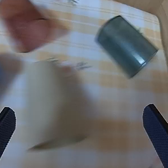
**Question:** I'm trying to tell which is farther from the camera, the beige cup at column 49, row 102 or the brown cup at column 23, row 22.
**Answer:** The brown cup.

**Question:** So how far is the beige cup at column 49, row 102 from the brown cup at column 23, row 22? No need to be exact. Don't use digits.
**Answer:** Twelve centimetres.

**Question:** how long the teal cup at column 125, row 45 in real life
No need to be exact. Don't use digits.
**Answer:** Ten centimetres.

